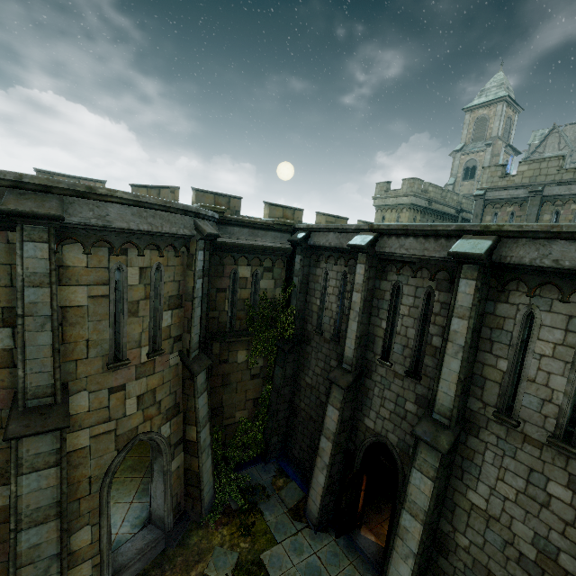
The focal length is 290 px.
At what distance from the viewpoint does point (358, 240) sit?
8.97 meters

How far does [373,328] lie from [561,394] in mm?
4605

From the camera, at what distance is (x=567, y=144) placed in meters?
56.0

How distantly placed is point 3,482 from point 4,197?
237 inches

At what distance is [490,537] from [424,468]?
179 cm

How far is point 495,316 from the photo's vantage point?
21.5ft

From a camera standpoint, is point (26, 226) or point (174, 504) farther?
point (174, 504)

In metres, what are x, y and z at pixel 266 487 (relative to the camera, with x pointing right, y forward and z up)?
(-0.83, 11.32, -7.84)

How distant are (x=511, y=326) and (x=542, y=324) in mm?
522

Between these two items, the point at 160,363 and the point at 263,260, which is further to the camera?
the point at 263,260

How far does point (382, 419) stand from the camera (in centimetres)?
893

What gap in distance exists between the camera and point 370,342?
945 cm

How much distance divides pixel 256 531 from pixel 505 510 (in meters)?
7.46

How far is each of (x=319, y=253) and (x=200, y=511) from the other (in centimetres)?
1006

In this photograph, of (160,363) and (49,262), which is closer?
(49,262)

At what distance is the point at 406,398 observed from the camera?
27.4 ft

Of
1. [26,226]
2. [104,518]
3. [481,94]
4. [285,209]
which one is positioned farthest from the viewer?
[481,94]

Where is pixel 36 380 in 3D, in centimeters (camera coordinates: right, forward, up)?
(-528, 605, -194)

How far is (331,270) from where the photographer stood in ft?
36.0

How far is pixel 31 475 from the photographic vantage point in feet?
19.7

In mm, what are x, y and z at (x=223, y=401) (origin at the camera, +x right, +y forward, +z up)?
(-2611, 11688, -4620)

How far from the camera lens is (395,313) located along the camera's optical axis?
351 inches

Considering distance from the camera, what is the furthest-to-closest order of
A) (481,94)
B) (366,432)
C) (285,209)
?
(481,94), (285,209), (366,432)
